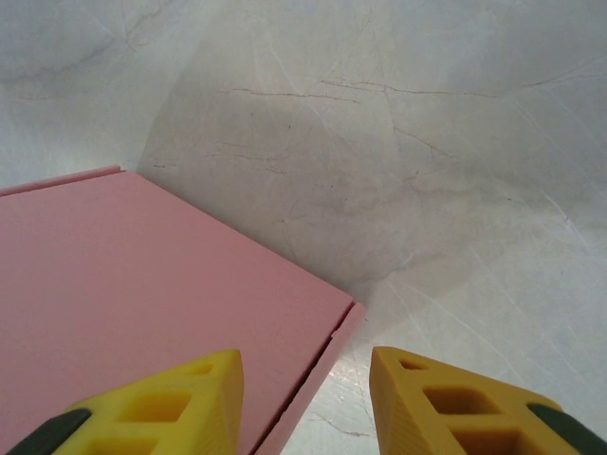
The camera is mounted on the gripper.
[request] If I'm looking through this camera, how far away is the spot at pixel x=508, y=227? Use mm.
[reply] Approximately 149mm.
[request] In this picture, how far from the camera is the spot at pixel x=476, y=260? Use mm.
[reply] Approximately 155mm.
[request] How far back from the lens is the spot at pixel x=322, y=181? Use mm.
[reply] Approximately 175mm.
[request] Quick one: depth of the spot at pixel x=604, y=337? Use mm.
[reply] Approximately 142mm.
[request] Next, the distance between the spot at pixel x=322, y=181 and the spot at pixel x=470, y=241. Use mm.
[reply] Approximately 69mm.
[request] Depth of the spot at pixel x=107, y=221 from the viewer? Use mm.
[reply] Approximately 158mm.
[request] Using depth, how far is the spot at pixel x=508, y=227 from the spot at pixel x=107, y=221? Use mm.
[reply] Approximately 166mm.
